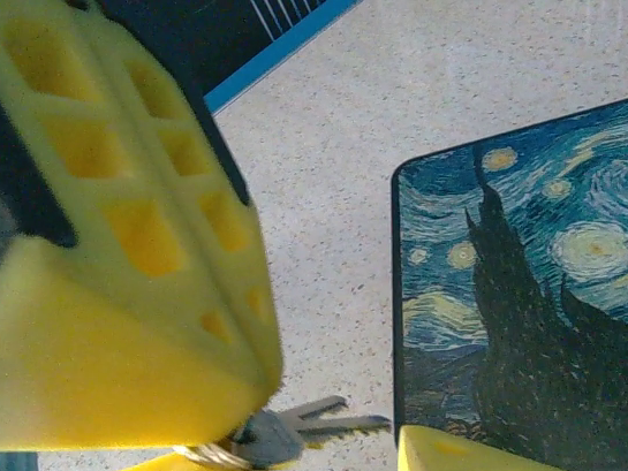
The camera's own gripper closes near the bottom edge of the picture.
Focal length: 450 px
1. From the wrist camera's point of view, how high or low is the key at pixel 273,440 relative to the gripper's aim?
up 1.2 cm
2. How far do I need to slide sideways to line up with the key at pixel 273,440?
left 1.0 cm
